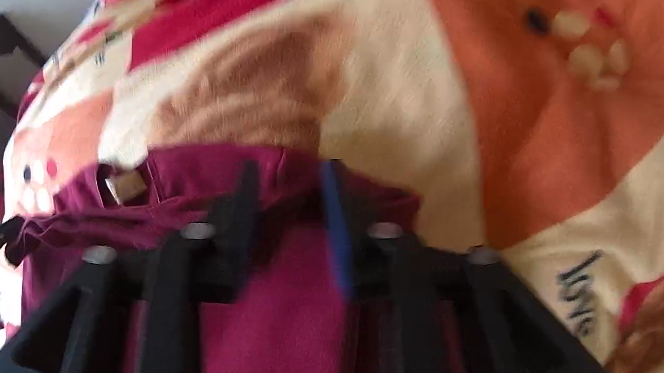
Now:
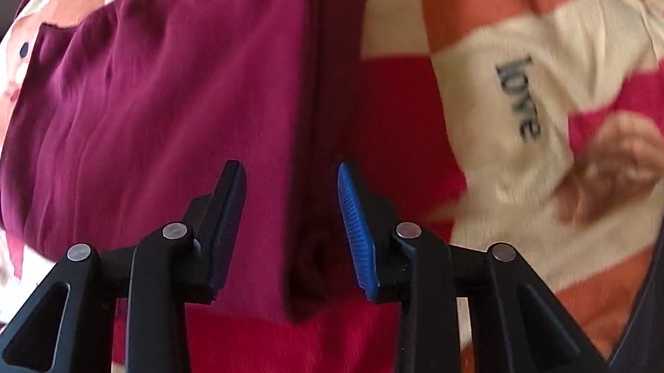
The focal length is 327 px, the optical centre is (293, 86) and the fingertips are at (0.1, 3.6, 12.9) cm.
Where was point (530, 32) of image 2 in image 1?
[603, 221]
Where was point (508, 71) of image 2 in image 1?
[573, 275]
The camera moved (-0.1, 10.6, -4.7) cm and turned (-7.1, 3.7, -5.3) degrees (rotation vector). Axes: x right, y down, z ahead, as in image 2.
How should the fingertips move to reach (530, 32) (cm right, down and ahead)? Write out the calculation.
In image 1: (603, 221)
Lens distortion: too large to triangulate
Depth by eye: about 16.7 cm
Right of the camera: about 15.2 cm
Down from the camera: about -3.5 cm
From the fingertips = (right, down, depth) - fingertips = (15.2, -3.5, 16.7) - (0.1, 3.6, 12.9) = (15.1, -7.1, 3.8) cm
Between the fingers? no
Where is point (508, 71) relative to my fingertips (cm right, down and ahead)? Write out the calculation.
In image 1: (573, 275)
Lens distortion: too large to triangulate
Depth by eye: about 16.7 cm
Right of the camera: about 13.0 cm
Down from the camera: about -0.9 cm
From the fingertips = (right, down, depth) - fingertips = (13.0, -0.9, 16.7) - (0.1, 3.6, 12.9) = (12.9, -4.5, 3.8) cm
Between the fingers? no
